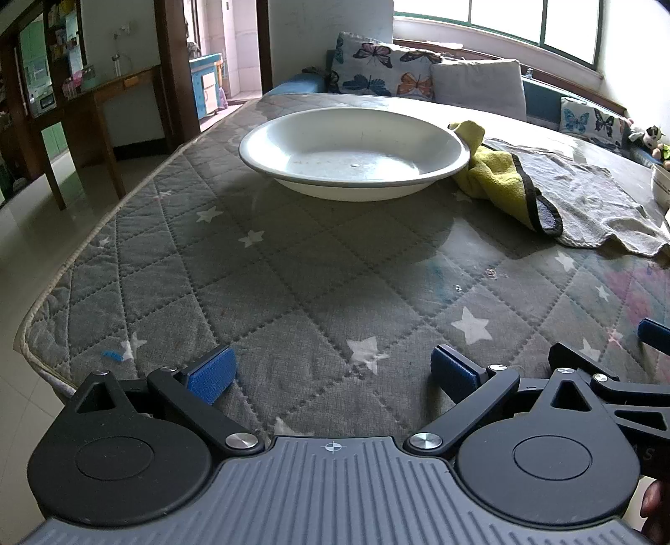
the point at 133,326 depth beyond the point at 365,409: 3.2 cm.
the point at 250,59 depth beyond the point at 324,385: 302.8 cm.
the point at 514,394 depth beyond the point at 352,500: 3.8 cm.
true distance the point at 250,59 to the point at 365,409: 427.1 cm.
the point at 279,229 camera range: 24.1 cm.
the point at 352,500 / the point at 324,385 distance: 10.5 cm.
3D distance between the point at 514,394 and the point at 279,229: 20.2 cm.
